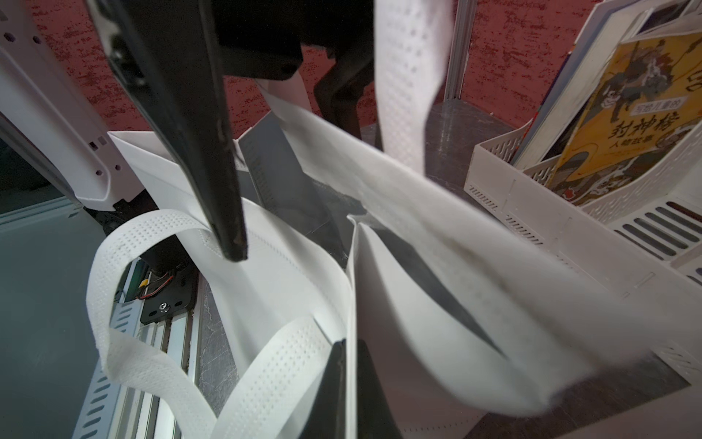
Prompt: remaining TCP advance to the book seen at column 630, row 128?
Response: Approx. 238 mm.

Prompt: how far left right up down to get on the book seen at column 630, row 128
Response: Right: 328 mm and up: 44 mm.

